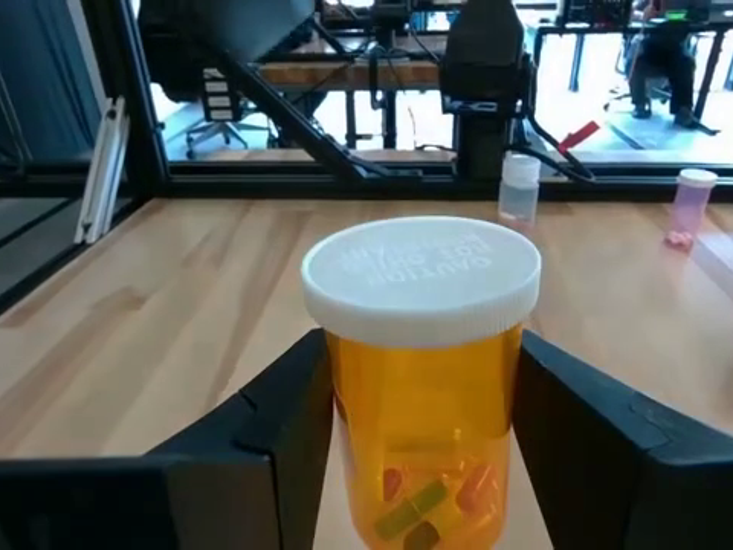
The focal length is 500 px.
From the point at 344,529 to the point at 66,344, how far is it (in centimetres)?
22.6

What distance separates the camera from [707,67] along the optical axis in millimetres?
3379

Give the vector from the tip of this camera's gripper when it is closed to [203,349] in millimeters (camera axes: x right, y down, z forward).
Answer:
(-116, 28, 206)

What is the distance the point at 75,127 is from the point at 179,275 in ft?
11.757

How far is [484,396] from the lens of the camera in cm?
8.7

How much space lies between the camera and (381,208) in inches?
19.82

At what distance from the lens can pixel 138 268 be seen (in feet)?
1.346

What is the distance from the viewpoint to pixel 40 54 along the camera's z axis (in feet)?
10.075

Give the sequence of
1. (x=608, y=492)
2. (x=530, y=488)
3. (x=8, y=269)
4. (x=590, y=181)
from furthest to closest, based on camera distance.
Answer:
1. (x=590, y=181)
2. (x=8, y=269)
3. (x=530, y=488)
4. (x=608, y=492)

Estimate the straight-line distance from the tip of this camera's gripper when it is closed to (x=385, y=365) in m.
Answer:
0.029

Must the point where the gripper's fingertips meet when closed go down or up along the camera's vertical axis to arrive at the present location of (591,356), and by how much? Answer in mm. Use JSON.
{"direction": "down", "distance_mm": 30}

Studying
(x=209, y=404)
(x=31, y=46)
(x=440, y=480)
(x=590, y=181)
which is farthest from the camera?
(x=31, y=46)

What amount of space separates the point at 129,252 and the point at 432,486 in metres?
0.411

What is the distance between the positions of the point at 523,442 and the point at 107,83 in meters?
0.539

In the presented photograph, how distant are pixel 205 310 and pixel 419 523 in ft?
0.943

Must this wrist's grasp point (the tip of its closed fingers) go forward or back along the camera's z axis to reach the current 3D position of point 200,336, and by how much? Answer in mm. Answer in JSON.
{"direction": "forward", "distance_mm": 217}

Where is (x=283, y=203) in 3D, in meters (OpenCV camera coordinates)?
(-0.086, -0.074, 0.520)

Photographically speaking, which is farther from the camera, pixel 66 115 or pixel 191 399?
pixel 66 115

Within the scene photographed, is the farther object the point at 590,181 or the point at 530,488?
the point at 590,181

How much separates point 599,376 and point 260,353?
254 mm

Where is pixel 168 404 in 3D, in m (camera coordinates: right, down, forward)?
(-0.108, 0.071, 0.274)

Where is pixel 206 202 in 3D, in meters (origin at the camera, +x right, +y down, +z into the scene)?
(-0.168, -0.077, 0.531)

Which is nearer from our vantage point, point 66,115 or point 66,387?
point 66,387

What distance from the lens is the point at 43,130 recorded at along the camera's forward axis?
3.120 meters

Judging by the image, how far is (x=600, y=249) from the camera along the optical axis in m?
0.405

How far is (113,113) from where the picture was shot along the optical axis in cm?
49.9

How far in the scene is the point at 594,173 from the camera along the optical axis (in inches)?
20.21
